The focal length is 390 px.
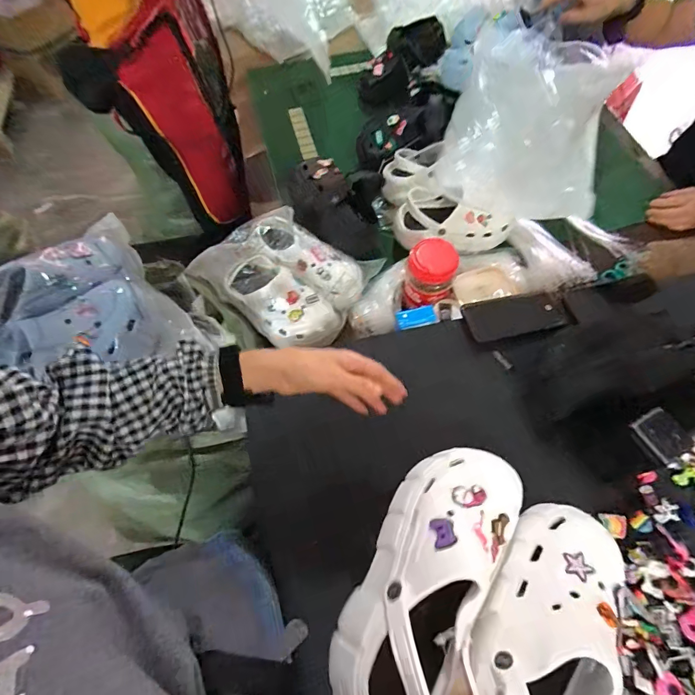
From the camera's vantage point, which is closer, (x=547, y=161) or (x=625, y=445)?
(x=625, y=445)

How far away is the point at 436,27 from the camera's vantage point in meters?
0.980

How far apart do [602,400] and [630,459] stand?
0.270 feet

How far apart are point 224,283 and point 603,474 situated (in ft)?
2.231

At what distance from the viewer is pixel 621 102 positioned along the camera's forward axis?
1.297 m

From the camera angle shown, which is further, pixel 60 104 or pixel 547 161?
pixel 60 104

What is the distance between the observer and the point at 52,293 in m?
0.514

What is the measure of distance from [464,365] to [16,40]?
1.972 m

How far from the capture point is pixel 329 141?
127.7cm

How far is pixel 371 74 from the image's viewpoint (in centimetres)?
106.1

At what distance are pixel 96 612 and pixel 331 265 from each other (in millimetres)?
596

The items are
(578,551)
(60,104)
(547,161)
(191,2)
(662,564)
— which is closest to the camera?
(578,551)

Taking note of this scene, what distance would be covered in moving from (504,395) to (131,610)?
53.1 centimetres

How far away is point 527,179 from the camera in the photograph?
0.746 metres

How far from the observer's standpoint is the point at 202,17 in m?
1.066

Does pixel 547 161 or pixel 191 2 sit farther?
pixel 191 2

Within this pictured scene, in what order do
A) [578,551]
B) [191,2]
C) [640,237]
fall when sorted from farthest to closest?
[191,2] > [640,237] > [578,551]

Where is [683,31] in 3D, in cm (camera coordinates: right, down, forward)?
(74.1, -69.7, 86.1)

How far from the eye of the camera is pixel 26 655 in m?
0.192

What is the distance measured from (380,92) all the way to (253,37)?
0.430 meters

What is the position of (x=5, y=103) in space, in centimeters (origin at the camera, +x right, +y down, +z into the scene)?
(-140.6, -100.3, 160.4)

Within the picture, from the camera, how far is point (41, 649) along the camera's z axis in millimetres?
198

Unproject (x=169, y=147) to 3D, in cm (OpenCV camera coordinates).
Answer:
(-47.3, -53.1, 103.4)
